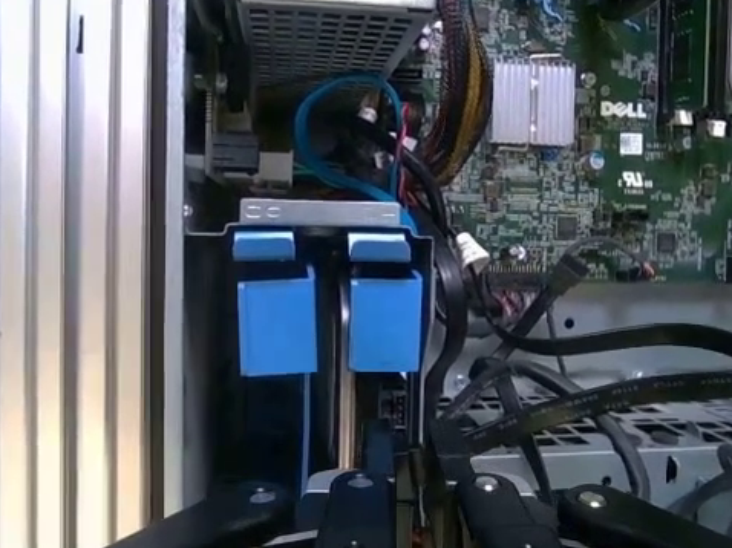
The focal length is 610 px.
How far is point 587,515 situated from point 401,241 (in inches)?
3.37

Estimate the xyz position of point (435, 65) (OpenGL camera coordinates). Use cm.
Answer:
(3.5, 10.5, -30.0)

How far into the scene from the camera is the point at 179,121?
145 mm

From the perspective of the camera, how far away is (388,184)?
0.223 m

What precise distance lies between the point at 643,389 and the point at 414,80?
0.601 ft

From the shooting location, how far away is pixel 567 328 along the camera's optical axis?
1.105ft

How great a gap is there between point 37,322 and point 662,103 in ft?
1.122

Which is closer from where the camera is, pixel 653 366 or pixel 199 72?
pixel 199 72

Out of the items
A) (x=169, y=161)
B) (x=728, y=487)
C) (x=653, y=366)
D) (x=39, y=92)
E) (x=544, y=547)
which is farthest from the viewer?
(x=653, y=366)

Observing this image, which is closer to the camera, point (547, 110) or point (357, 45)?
point (357, 45)

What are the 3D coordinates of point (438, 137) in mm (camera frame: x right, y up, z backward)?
(29, 55, -243)

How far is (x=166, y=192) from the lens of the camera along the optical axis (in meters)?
0.146

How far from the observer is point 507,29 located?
0.999 ft

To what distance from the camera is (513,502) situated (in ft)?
0.349

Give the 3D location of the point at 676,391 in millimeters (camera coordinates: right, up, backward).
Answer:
(86, -32, -169)

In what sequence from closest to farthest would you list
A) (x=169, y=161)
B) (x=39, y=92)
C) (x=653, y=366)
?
(x=169, y=161) < (x=39, y=92) < (x=653, y=366)

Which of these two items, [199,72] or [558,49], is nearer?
[199,72]

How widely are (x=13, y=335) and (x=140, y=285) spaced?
67mm

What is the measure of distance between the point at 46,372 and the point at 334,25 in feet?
0.781

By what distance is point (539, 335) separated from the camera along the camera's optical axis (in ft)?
1.061

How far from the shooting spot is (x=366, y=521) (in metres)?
0.099

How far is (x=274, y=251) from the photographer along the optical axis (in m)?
0.160

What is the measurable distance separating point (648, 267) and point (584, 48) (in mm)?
118
